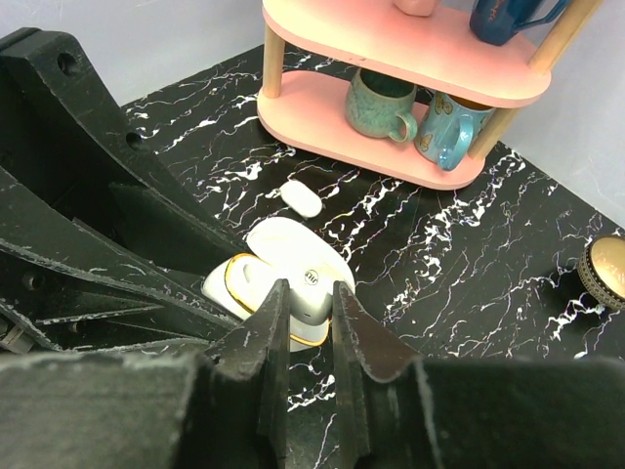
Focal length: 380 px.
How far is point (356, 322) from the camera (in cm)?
9.9
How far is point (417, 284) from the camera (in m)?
0.532
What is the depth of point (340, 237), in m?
0.552
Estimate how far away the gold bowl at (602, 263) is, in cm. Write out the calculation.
Real size ≈ 9.7 cm
Edges: (601, 236), (601, 302)
Size in the image = 302 - 236 = 66 px
Depth = focal length · real size / size in the image = 380 · 9.7 / 66 = 55.8 cm
